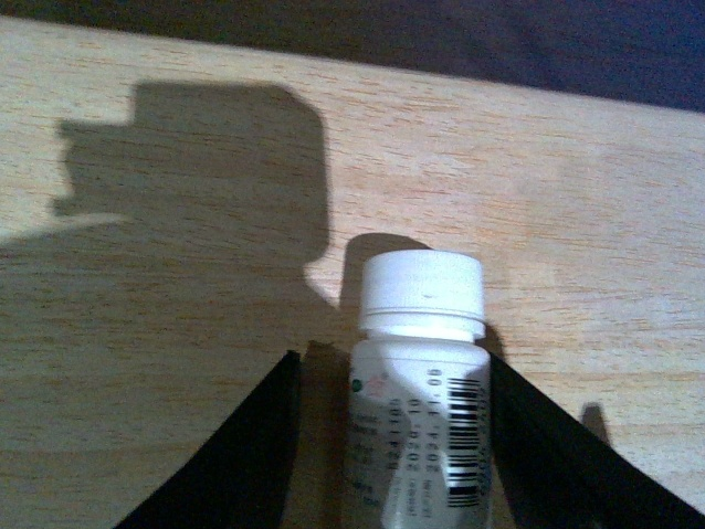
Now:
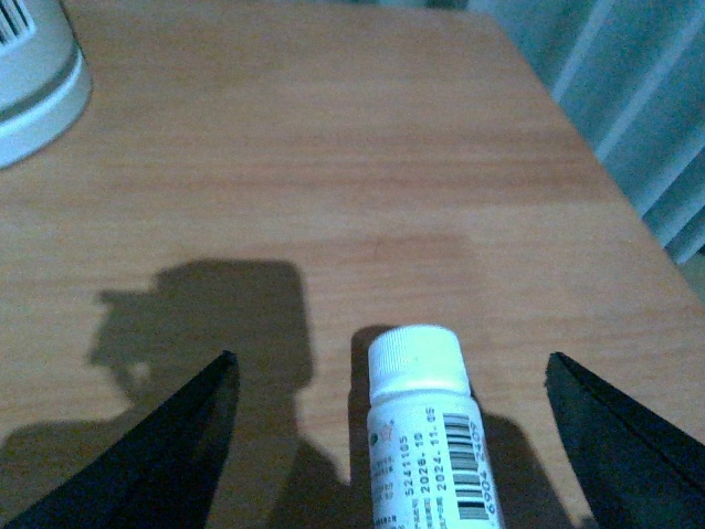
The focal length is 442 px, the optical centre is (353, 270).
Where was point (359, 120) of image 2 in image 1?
out of view
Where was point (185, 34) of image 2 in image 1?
out of view
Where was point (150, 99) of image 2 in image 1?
out of view
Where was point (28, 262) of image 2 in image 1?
out of view
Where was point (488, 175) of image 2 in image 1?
out of view
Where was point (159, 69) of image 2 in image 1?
out of view
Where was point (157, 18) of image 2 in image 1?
out of view
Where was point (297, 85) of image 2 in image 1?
out of view
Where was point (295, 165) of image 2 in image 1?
out of view
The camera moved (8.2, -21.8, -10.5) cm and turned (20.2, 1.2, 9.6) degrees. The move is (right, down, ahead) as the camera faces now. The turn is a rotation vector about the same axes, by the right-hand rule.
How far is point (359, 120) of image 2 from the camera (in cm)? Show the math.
Match in image 1: out of view, so can't triangulate
Depth by eye ≈ 22.1 cm
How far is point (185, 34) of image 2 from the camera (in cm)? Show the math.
Match in image 1: out of view, so can't triangulate
Depth by eye ≈ 25.2 cm
